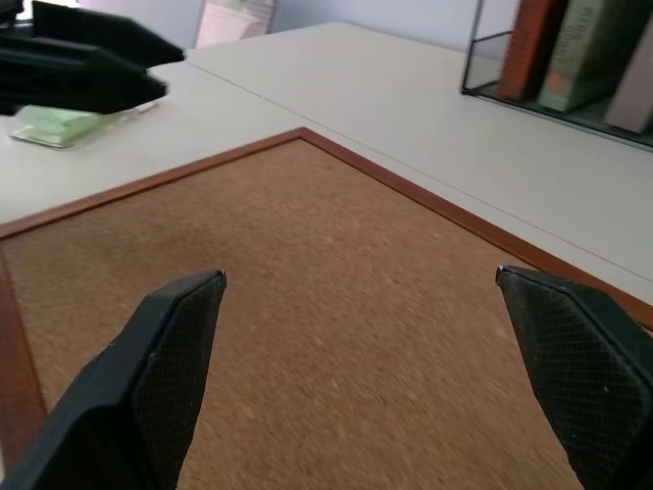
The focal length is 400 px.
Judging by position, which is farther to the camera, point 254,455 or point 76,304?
point 76,304

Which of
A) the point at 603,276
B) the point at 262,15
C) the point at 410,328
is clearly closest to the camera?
the point at 410,328

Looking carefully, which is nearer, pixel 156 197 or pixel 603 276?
pixel 603 276

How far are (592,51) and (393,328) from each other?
437 mm

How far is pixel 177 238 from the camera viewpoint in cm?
27.6

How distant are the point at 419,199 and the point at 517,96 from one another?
294 millimetres

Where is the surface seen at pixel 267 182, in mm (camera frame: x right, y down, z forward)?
(-46, -53, 335)

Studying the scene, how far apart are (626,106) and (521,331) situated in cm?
46.3

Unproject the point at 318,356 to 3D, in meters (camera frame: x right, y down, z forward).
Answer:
(-0.002, 0.055, 0.200)

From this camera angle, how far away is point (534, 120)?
464mm

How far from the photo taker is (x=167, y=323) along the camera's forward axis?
6.9cm

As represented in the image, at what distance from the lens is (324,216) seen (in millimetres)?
294

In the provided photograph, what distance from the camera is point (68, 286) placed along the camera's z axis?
0.241m

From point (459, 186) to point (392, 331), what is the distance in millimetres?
192

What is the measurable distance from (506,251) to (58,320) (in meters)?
0.273

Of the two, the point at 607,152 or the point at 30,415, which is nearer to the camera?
the point at 30,415

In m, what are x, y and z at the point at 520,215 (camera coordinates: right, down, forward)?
(0.157, -0.024, 0.318)

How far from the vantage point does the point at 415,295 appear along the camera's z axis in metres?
0.233

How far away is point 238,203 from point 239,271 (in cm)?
7.8

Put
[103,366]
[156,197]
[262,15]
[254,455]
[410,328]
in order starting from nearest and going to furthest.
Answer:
[103,366] < [254,455] < [410,328] < [156,197] < [262,15]

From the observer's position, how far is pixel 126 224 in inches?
11.50

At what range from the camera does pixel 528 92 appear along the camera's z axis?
1.643 ft

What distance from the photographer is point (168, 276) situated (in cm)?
24.6
